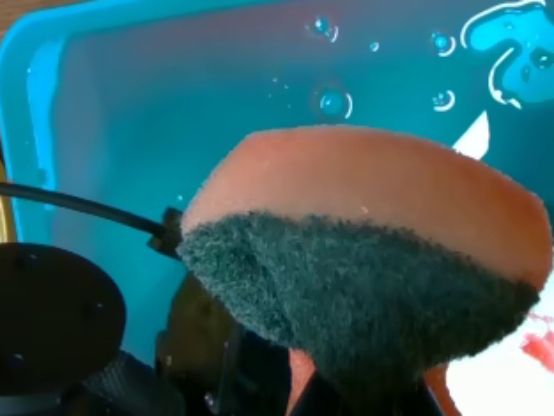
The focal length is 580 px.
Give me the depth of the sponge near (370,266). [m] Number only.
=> 0.076
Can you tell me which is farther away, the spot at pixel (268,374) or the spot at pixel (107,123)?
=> spot at pixel (107,123)
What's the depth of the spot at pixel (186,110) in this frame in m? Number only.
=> 0.367
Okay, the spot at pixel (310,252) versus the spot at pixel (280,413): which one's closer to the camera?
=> spot at pixel (310,252)
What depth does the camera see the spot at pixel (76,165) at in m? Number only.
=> 0.413
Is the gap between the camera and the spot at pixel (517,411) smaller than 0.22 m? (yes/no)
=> no
